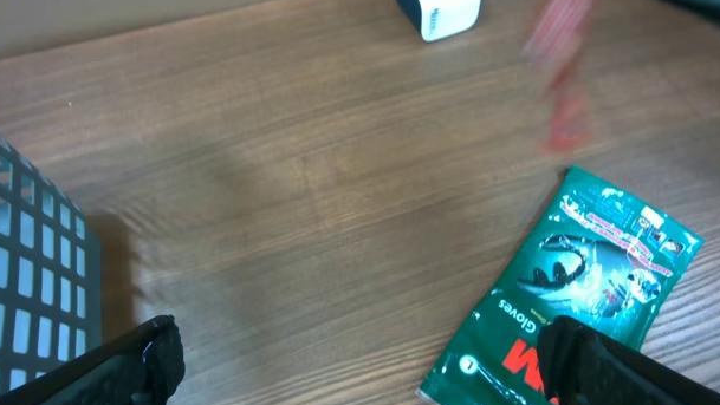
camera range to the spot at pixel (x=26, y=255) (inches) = 10
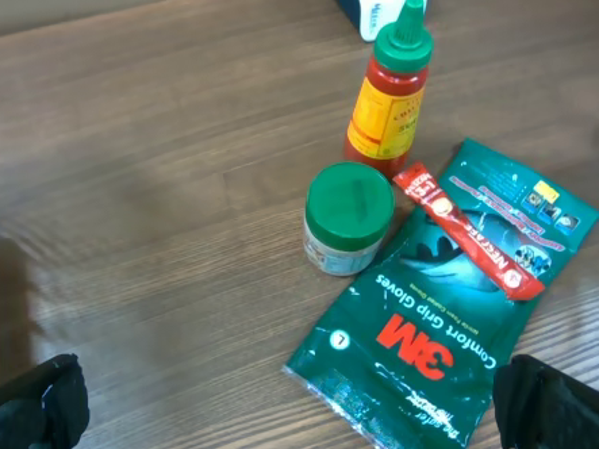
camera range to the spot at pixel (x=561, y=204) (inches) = 16
